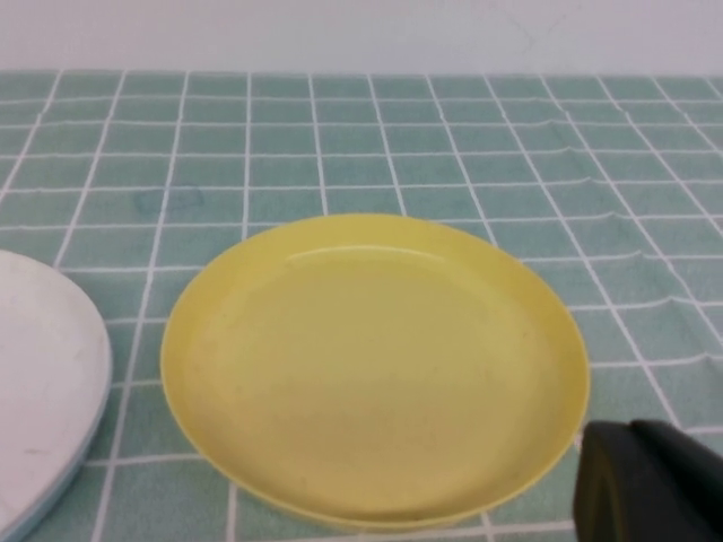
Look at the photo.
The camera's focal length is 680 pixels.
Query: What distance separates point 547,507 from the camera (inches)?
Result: 10.8 in
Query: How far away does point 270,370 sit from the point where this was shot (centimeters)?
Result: 31.3 cm
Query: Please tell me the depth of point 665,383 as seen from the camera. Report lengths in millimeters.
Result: 327 mm
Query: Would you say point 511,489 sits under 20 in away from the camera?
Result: yes
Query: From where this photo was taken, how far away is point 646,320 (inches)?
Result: 14.1 in
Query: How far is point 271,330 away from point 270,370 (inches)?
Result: 1.0 in
